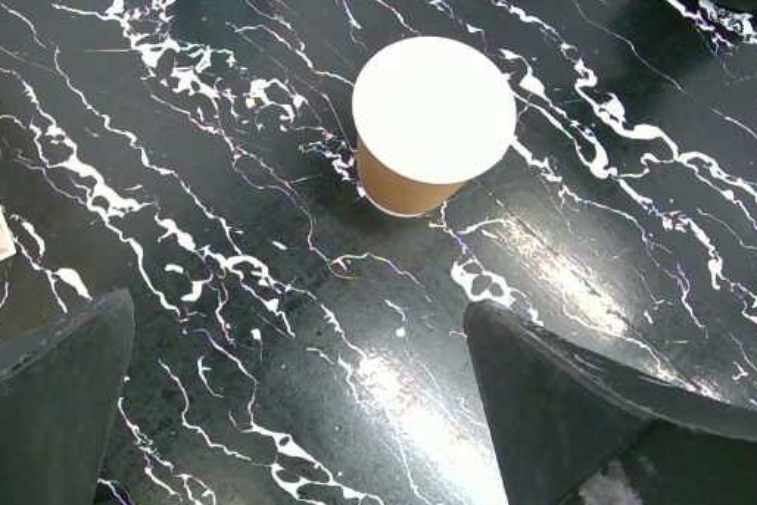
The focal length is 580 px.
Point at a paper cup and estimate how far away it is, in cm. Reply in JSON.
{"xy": [433, 103], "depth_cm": 30.7}
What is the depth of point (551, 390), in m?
0.100
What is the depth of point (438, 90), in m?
0.309
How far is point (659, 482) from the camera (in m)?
0.070
